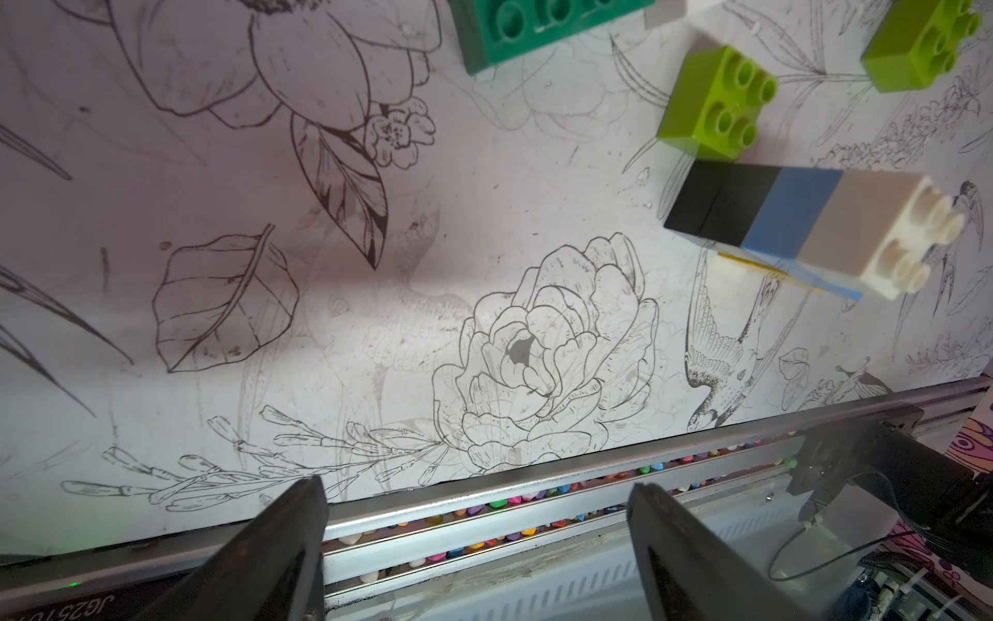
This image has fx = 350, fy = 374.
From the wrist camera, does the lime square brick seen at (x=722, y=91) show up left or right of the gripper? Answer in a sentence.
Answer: The lime square brick seen at (x=722, y=91) is positioned to the gripper's right.
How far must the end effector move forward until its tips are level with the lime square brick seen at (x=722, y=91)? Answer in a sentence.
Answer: Only counting the approach direction, the lime square brick seen at (x=722, y=91) is forward of the fingertip plane by 9.5 centimeters.
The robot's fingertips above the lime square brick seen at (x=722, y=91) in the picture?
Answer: No.
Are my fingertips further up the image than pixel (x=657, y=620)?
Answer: Yes.
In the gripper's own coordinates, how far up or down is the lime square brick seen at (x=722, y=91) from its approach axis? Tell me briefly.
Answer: It's 9.6 centimeters up.
